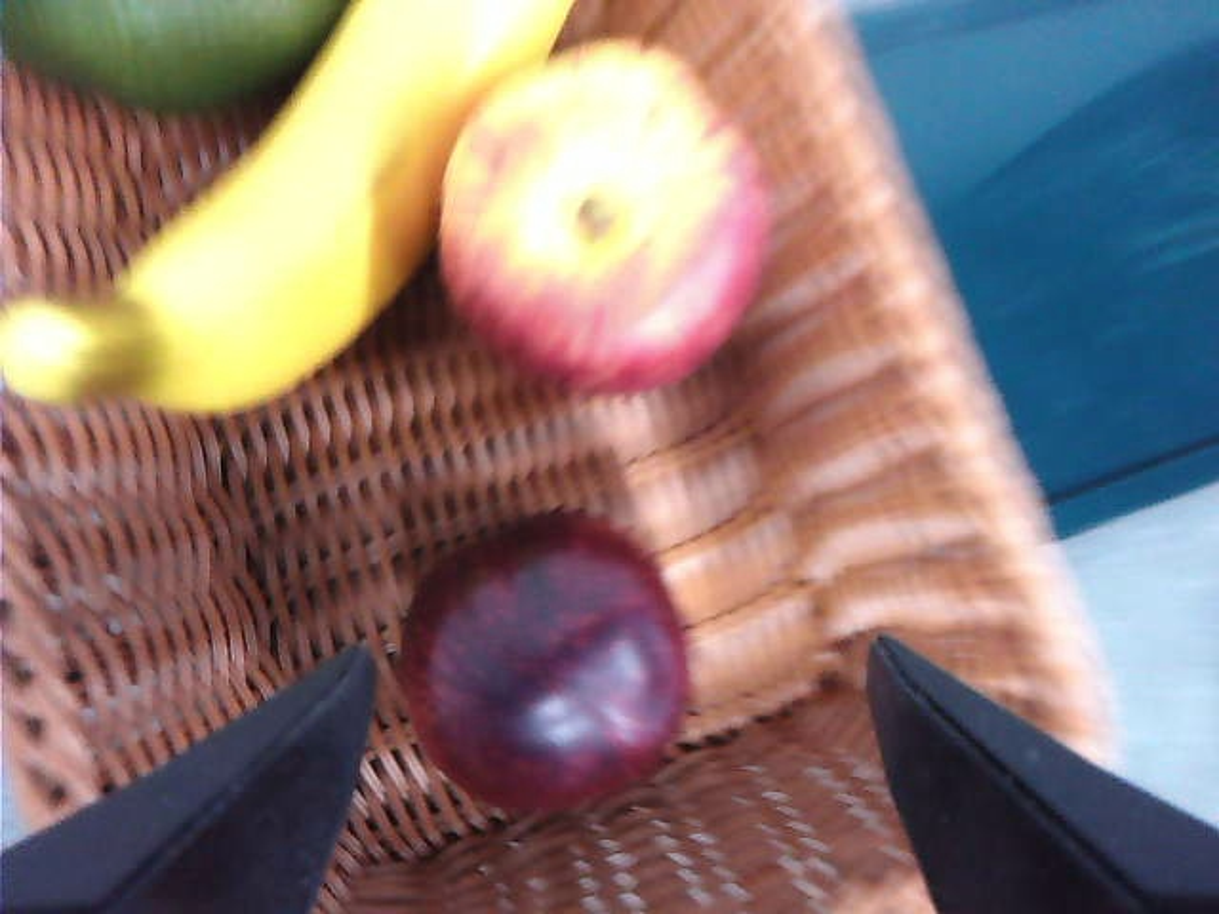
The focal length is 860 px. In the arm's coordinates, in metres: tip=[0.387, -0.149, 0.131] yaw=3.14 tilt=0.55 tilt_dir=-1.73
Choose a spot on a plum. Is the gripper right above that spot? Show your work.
Plum: pixel (545, 657)
Spot straight below the gripper: (612, 655)
Error right in the picture: about -0.012 m
Error up in the picture: about -0.001 m
Picture right, in the arm's axes = (cos(yaw), sin(yaw)) = (cos(3.14), sin(3.14)) = (-1.000, 0.002)
Picture up, in the arm's axes = (-sin(yaw), cos(yaw)) = (-0.002, -1.000)
Move = error right * picture right + error up * picture up = -0.012 * (-1.000, 0.002) + (-0.001) * (-0.002, -1.000) = (0.012, 0.001) m
Goal = tip + move = (0.387, -0.149) + (0.012, 0.001) = (0.399, -0.148) m
Length of the move = sqrt(0.012^2 + 0.001^2) = 0.012 m
Lined up (within 0.02 m)? 0.012 < 0.02, so yes
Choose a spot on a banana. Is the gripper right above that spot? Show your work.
Banana: pixel (288, 248)
Spot straight below the gripper: (612, 655)
Error right in the picture: about -0.062 m
Error up in the picture: about 0.078 m
Picture right, in the arm's axes = (cos(yaw), sin(yaw)) = (cos(3.14), sin(3.14)) = (-1.000, 0.002)
Picture up, in the arm's axes = (-sin(yaw), cos(yaw)) = (-0.002, -1.000)
Move = error right * picture right + error up * picture up = -0.062 * (-1.000, 0.002) + 0.078 * (-0.002, -1.000) = (0.062, -0.078) m
Goal = tip + move = (0.387, -0.149) + (0.062, -0.078) = (0.449, -0.227) m
Length of the move = sqrt(0.062^2 + (-0.078)^2) = 0.100 m
Lined up (within 0.02 m)? 0.100 >= 0.02, so no
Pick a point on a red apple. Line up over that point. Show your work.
Red apple: pixel (600, 212)
Spot straight below the gripper: (612, 655)
Error right in the picture: about -0.002 m
Error up in the picture: about 0.081 m
Picture right, in the arm's axes = (cos(yaw), sin(yaw)) = (cos(3.14), sin(3.14)) = (-1.000, 0.002)
Picture up, in the arm's axes = (-sin(yaw), cos(yaw)) = (-0.002, -1.000)
Move = error right * picture right + error up * picture up = -0.002 * (-1.000, 0.002) + 0.081 * (-0.002, -1.000) = (0.002, -0.081) m
Goal = tip + move = (0.387, -0.149) + (0.002, -0.081) = (0.389, -0.230) m
Length of the move = sqrt(0.002^2 + (-0.081)^2) = 0.081 m
Already lined up (within 0.02 m)? 0.081 >= 0.02, so no
